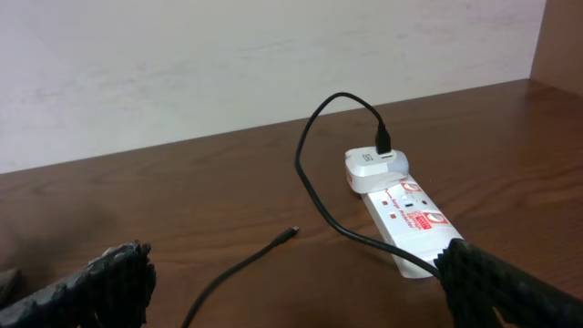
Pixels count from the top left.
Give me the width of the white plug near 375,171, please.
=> 6.9cm
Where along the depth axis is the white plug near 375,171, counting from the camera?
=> 33.0cm
